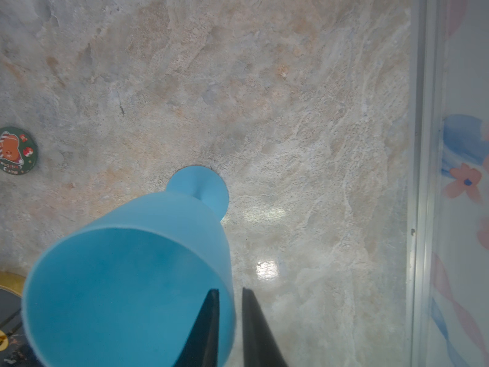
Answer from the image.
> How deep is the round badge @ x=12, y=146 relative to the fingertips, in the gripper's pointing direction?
154 mm
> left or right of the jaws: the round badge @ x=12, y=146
left
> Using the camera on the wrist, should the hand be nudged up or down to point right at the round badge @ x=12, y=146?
up
